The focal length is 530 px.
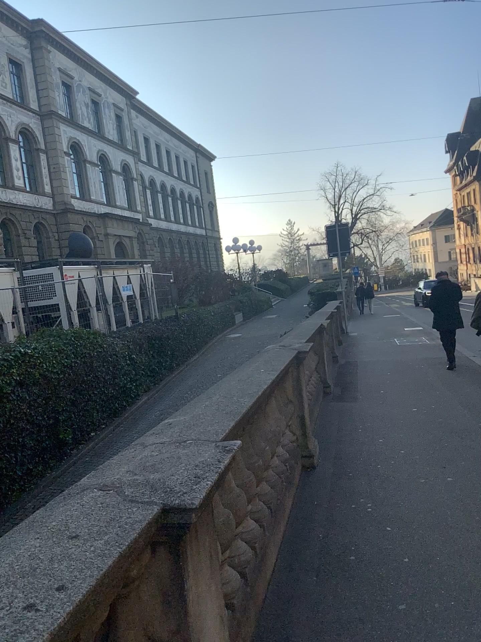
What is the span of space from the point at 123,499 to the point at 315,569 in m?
1.97

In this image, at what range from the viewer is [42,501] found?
1384 millimetres

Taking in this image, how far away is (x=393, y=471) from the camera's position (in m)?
4.32

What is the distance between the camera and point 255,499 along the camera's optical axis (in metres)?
2.91

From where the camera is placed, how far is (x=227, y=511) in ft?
6.66

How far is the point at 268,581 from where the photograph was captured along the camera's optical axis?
2.79 m

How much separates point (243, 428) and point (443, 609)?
1.27 meters

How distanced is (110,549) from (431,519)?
2907 mm

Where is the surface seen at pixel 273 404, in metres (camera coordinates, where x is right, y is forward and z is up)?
(0.24, 3.82, -0.64)

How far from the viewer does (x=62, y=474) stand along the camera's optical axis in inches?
66.2

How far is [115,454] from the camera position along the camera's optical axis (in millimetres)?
1809

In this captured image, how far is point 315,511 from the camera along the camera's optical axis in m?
3.69

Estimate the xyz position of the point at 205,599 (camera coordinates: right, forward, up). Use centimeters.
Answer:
(-11, 166, -89)

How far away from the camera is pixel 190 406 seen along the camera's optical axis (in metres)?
2.32

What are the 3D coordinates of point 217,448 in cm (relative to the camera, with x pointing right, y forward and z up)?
(-7, 177, -45)
